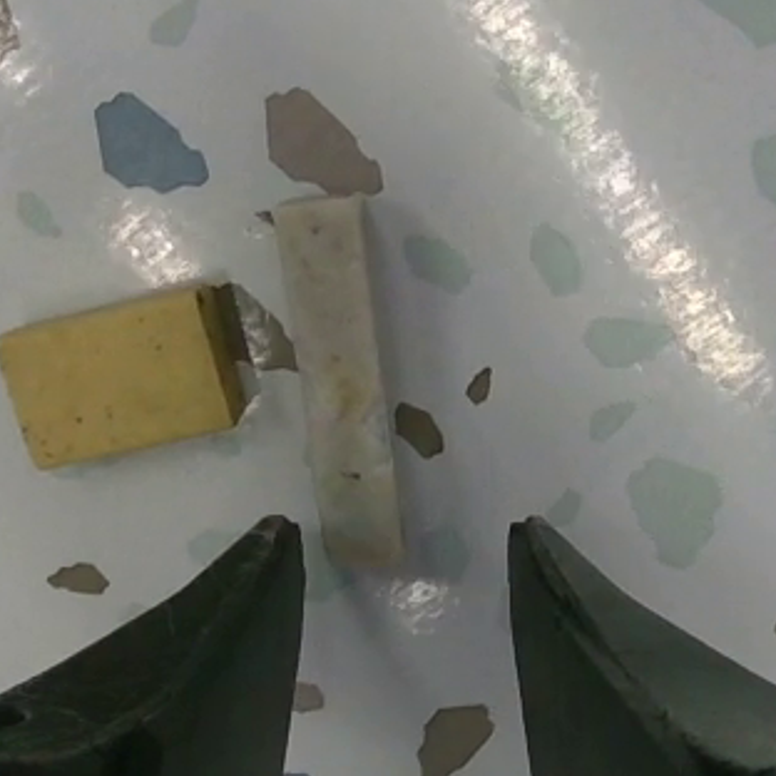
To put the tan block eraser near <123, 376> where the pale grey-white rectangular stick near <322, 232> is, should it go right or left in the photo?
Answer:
right
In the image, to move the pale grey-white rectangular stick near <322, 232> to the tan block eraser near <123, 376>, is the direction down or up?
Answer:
down
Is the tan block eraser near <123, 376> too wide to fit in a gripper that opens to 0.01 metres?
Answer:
yes
